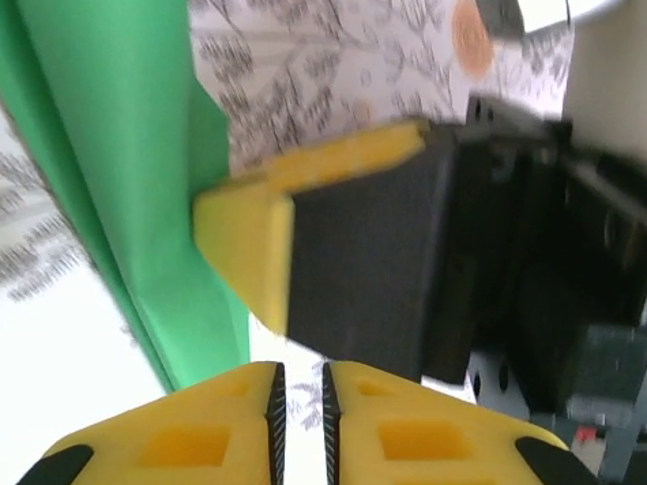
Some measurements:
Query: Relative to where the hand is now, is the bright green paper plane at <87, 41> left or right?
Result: From what I can see, left.
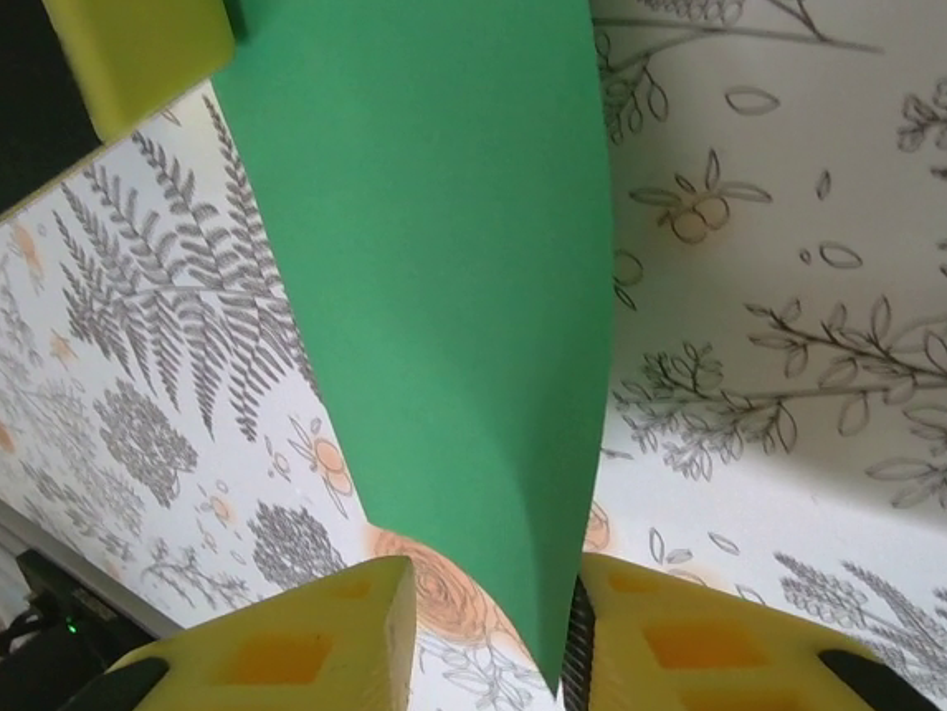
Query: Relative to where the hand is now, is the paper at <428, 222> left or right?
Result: From what I can see, left.
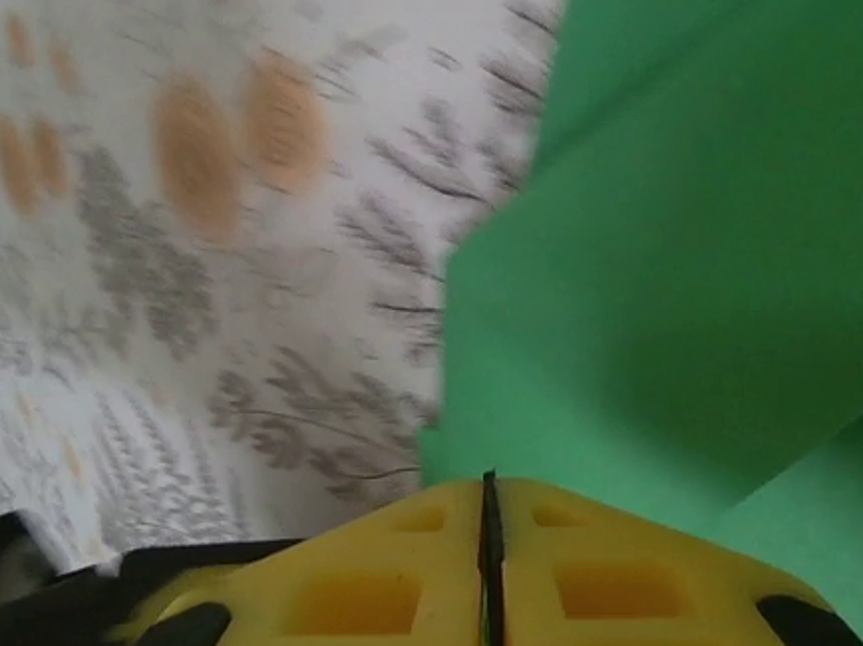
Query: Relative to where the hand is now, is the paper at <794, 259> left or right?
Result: From what I can see, right.
